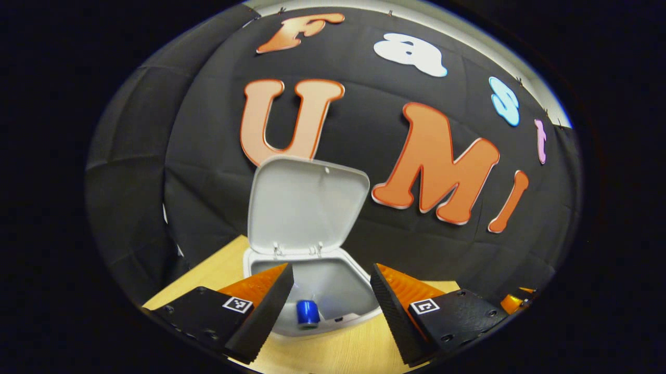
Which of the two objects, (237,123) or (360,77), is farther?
(237,123)

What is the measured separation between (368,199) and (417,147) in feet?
0.62

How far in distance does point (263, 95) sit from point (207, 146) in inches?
10.14

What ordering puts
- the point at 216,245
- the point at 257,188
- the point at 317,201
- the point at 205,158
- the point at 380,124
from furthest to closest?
the point at 216,245, the point at 205,158, the point at 380,124, the point at 317,201, the point at 257,188

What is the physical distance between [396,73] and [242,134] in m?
0.44

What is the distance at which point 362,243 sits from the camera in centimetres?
47.2

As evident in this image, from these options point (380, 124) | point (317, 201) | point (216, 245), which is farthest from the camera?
point (216, 245)

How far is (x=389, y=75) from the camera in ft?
0.94

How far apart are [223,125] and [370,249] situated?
0.62 meters

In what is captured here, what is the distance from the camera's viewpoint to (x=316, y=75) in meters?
0.31

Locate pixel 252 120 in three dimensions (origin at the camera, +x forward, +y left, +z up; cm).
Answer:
(37.1, 21.6, 21.4)

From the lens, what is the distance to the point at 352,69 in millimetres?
294

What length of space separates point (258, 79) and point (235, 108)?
118mm

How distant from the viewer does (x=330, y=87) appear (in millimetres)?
315

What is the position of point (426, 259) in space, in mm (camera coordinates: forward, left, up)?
(470, -326, -275)

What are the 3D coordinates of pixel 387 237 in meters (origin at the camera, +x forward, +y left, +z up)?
(0.451, -0.160, -0.157)

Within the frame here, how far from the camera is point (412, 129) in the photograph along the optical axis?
0.33 meters

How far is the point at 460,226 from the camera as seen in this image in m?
0.40

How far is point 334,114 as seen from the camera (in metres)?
0.34

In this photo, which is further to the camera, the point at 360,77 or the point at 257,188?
the point at 360,77

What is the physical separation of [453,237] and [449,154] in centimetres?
31.4

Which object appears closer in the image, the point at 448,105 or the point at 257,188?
the point at 257,188

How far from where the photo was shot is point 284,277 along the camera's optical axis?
11.9 centimetres
